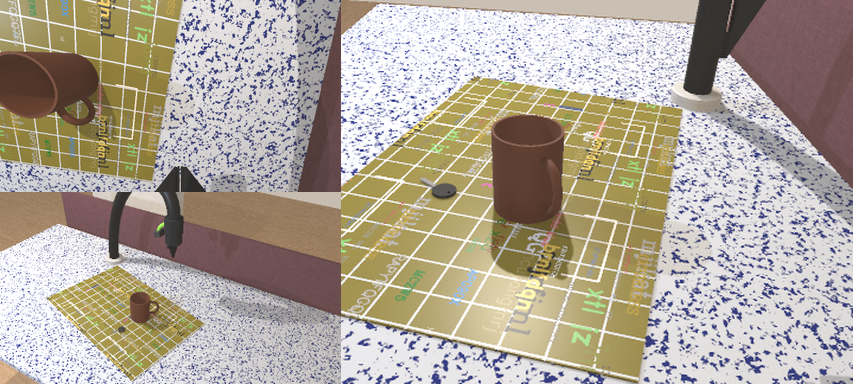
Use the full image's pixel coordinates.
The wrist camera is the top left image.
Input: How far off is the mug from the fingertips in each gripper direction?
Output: I'd say 21.8 centimetres left, 2.5 centimetres up and 15.7 centimetres forward.
